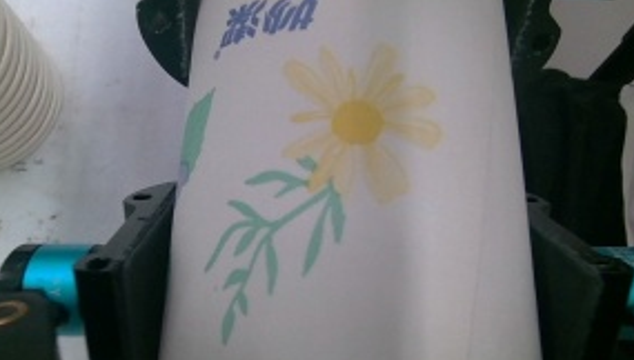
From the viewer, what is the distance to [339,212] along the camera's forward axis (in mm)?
67

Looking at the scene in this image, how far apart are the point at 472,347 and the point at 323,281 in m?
0.022

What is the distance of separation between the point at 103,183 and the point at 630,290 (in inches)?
8.19

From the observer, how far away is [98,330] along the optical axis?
6.9 cm

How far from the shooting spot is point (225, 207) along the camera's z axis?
7.1cm

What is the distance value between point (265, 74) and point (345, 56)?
0.012 metres

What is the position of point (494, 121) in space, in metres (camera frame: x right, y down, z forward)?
(0.027, -0.009, 0.077)

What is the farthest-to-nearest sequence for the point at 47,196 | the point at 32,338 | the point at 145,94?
the point at 145,94, the point at 47,196, the point at 32,338

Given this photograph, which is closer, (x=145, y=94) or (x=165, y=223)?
(x=165, y=223)

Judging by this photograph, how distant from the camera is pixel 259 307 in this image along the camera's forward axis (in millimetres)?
66

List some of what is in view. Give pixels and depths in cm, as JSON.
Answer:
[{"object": "flower-printed paper cup", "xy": [348, 221], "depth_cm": 6.6}]

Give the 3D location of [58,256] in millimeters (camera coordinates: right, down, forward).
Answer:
(-43, 13, 77)

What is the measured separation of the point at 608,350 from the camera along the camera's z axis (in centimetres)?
7.2

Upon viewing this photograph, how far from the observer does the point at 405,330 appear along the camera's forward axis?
6.3cm

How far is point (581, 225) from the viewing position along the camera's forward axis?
390mm

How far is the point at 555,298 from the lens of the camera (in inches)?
3.06

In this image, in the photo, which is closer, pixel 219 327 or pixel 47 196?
pixel 219 327

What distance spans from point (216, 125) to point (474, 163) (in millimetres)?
39
